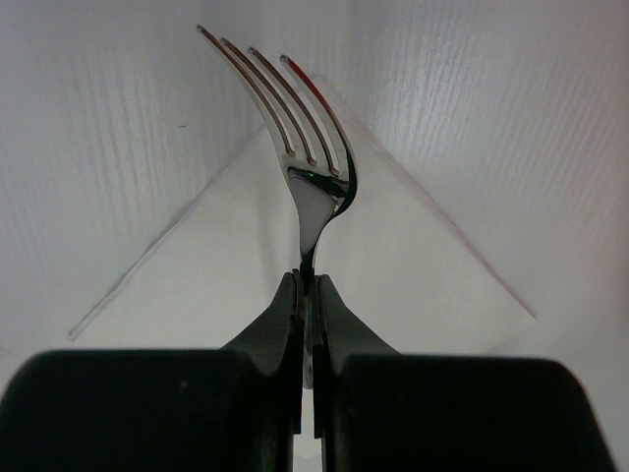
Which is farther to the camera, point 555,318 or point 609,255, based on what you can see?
point 555,318

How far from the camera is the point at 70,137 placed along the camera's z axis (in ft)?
0.54

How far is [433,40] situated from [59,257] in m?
0.20

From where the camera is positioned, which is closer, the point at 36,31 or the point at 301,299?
the point at 301,299

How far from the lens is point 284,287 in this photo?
12.5 centimetres

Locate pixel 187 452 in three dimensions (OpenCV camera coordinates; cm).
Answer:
(-1.0, 1.6, 2.9)

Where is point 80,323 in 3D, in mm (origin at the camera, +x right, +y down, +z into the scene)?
(-136, 49, 221)

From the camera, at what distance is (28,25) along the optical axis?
0.468 feet

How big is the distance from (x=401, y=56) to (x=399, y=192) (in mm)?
61

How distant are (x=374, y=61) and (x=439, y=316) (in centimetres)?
15.1

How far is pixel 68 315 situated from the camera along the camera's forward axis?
0.22 metres

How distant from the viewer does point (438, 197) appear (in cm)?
19.0

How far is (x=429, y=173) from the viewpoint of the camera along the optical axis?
0.600ft

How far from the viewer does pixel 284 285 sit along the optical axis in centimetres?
12.8

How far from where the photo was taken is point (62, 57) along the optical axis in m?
0.15

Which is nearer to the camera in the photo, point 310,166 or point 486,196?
point 310,166

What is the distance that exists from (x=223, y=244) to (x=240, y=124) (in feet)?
0.21

